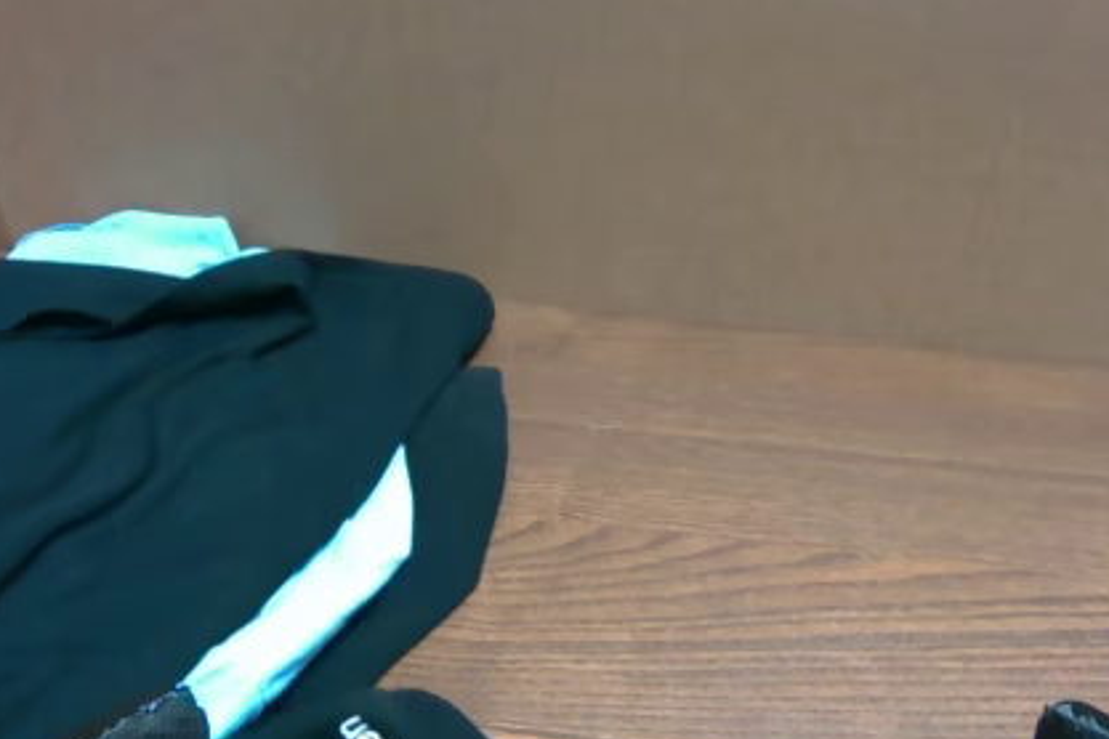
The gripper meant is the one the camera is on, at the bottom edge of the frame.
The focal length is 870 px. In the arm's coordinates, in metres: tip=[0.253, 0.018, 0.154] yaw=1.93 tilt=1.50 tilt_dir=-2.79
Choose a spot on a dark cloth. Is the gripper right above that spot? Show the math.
Dark cloth: pixel (70, 477)
Where the gripper would land: below the picture
Gap right in the picture ≈ -0.224 m
Gap up in the picture ≈ 0.244 m
Picture right, in the arm's axes = (cos(yaw), sin(yaw)) = (cos(1.93), sin(1.93)) = (-0.352, 0.936)
Picture up, in the arm's axes = (-sin(yaw), cos(yaw)) = (-0.936, -0.352)
Move = gap right × picture right + gap up × picture up = -0.224 × (-0.352, 0.936) + 0.244 × (-0.936, -0.352) = (-0.150, -0.296) m
Goal = tip + move = (0.253, 0.018) + (-0.150, -0.296) = (0.103, -0.278) m
Distance to move = √((-0.150)² + (-0.296)²) = 0.332 m
Lined up (within 0.02 m)? 0.332 ≥ 0.02, so no
